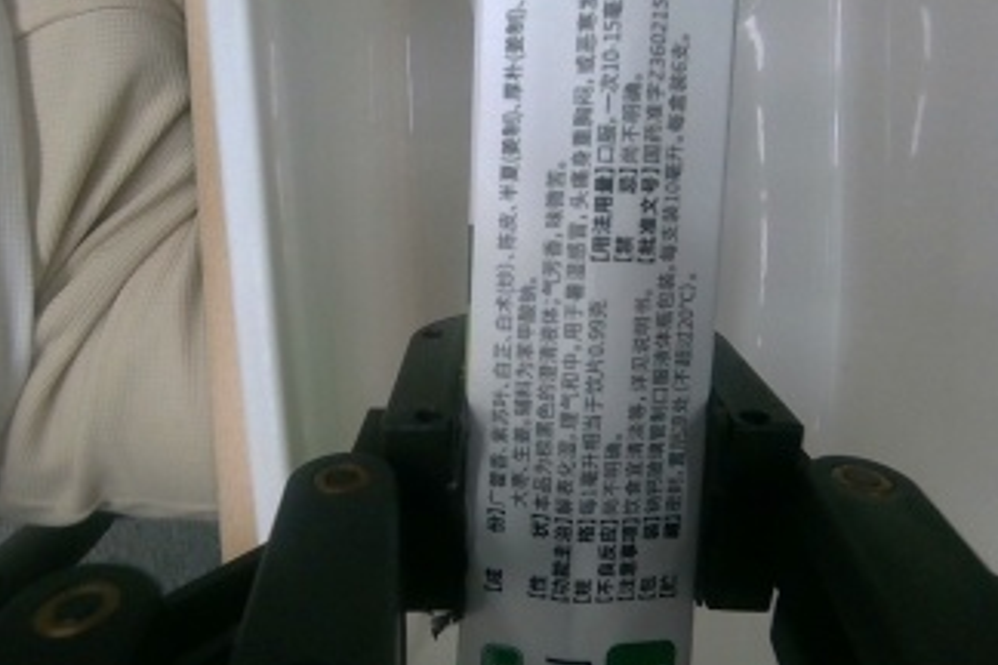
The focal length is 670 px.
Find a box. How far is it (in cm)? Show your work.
Pixel: (599, 204)
Opposite edges: (469, 337), (712, 345)
Apparent size = √((712 − 469)² + (345 − 337)²) = 243 px
Physical size ≈ 2.9 cm
Distance = focal length × physical size / apparent size = 670 × 2.9 / 243 = 8.0 cm
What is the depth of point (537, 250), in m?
0.077
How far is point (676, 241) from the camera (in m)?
0.077
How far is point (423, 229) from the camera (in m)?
0.238
